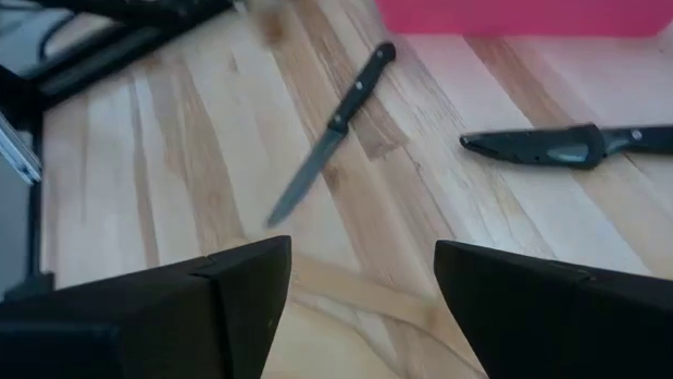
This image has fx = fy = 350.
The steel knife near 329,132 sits 34.0 centimeters from the camera.
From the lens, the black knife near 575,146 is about 26.1 centimeters away.
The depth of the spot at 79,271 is 36.2 centimeters.
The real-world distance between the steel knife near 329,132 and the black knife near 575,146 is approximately 20.1 centimeters.
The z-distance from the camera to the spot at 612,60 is 29.3 centimeters.
